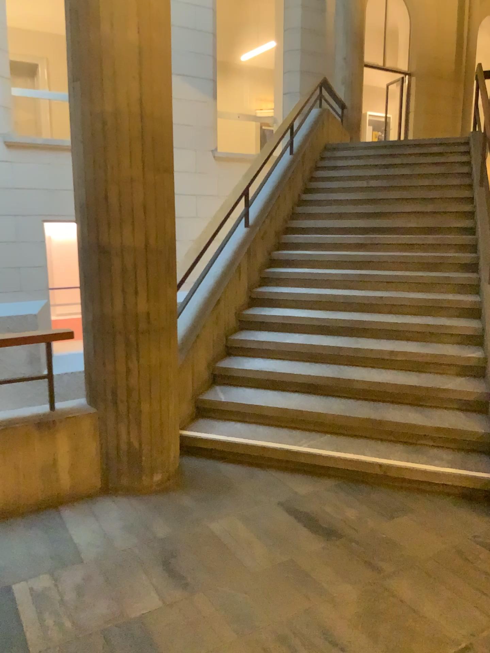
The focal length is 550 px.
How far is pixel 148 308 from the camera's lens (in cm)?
296

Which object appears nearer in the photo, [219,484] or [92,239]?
[92,239]

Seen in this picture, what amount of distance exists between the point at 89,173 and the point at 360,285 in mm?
2714

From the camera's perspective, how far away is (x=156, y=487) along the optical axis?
10.2ft

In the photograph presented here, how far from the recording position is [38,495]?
2.93 metres

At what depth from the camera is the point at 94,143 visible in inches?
110

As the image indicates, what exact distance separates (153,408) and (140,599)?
1064 millimetres

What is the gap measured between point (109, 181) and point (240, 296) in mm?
2019

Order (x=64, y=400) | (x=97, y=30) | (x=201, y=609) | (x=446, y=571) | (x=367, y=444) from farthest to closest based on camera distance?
(x=367, y=444) → (x=64, y=400) → (x=97, y=30) → (x=446, y=571) → (x=201, y=609)

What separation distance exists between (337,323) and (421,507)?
1.80m

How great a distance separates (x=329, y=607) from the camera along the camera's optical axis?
2180mm

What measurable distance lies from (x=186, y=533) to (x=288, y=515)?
0.55 m

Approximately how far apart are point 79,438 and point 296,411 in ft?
4.81

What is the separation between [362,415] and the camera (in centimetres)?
365

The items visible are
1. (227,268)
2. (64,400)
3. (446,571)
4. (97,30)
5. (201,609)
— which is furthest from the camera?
(227,268)

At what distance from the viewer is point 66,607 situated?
7.17 feet

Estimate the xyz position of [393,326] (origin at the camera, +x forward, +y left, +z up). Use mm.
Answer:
(4355, -1189, -57)

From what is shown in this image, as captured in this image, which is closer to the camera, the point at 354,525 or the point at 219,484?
the point at 354,525

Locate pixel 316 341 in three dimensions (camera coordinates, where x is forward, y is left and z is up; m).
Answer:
(4.30, -0.57, -0.18)

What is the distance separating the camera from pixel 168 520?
9.26ft

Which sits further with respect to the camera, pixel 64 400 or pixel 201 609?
pixel 64 400

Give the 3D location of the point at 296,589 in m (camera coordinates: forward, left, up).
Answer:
(2.28, -0.22, -1.13)

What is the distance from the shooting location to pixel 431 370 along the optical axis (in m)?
3.90
